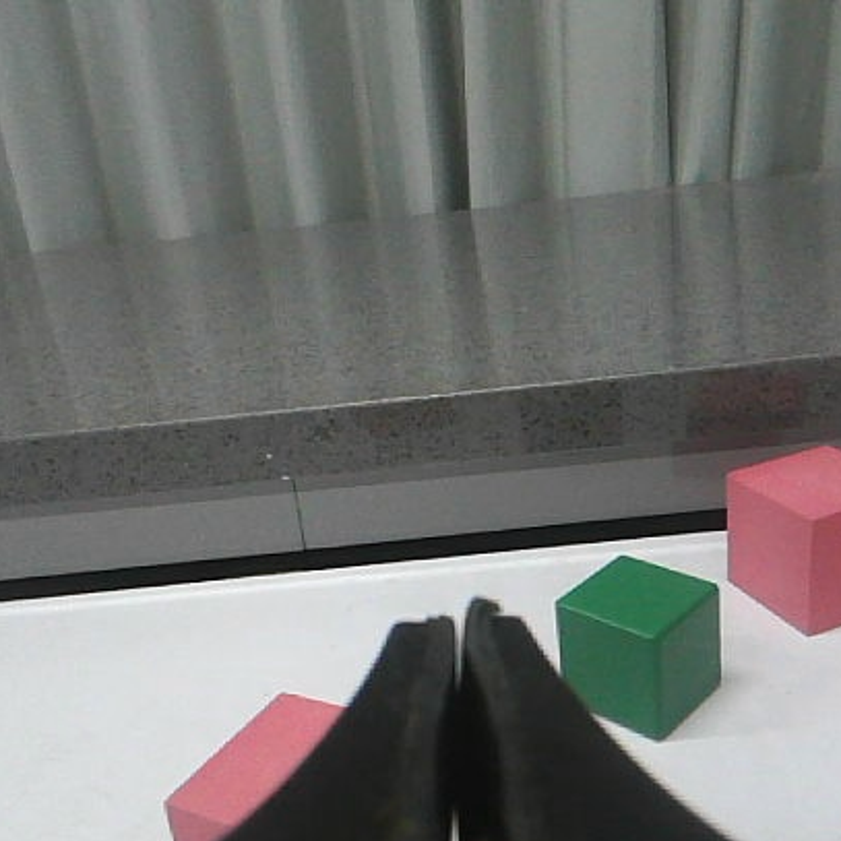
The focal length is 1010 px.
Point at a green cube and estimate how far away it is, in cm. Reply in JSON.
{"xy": [641, 620], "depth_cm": 39.8}
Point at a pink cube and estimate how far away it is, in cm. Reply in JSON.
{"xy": [819, 517], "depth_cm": 43.9}
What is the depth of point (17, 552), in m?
0.575
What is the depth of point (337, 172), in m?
1.144
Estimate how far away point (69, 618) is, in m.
0.548
